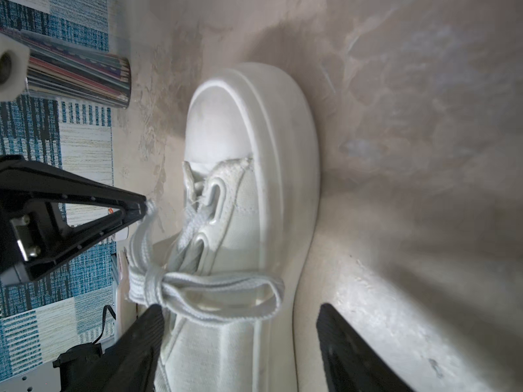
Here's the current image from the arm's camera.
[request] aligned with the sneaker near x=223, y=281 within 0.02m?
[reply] yes
